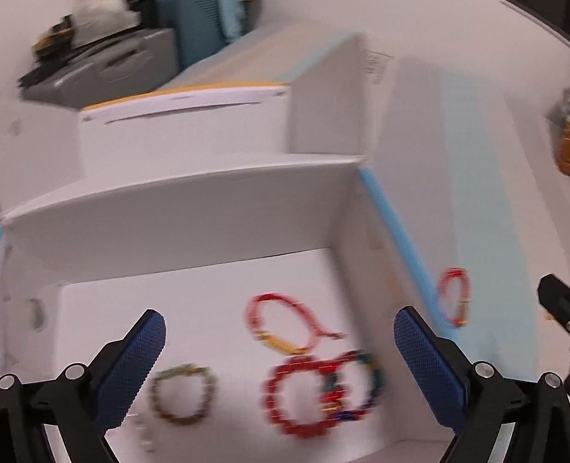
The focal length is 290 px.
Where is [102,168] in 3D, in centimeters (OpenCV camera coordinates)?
(-28.3, -9.9, 36.9)

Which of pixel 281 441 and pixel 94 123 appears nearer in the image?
pixel 281 441

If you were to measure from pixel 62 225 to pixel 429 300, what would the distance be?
289mm

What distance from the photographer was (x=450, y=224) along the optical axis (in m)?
0.364

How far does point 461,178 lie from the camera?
1.476ft

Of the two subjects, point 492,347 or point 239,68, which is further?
point 239,68

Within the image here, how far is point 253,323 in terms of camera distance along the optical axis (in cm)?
25.4

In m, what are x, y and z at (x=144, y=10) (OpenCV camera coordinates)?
(-0.436, -0.700, 0.610)

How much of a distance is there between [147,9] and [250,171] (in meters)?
0.870

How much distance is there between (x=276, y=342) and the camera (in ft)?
0.790

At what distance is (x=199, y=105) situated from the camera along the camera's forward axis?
0.381m

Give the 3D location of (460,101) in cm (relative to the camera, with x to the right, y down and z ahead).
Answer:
(54.6, -40.4, 69.7)

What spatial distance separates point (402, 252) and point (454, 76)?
3.396 feet

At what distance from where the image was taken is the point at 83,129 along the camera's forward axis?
0.342 metres

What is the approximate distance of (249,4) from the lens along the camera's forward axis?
946 mm

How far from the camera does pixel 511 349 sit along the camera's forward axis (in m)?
0.238

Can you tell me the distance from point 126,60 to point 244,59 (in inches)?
13.19

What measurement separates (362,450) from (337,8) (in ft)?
4.190

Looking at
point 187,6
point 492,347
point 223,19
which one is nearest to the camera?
point 492,347

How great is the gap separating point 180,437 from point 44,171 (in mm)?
320

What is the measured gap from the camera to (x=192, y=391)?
20.9cm

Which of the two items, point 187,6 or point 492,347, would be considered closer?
point 492,347

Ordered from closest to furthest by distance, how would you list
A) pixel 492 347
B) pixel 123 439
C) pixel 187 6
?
1. pixel 123 439
2. pixel 492 347
3. pixel 187 6
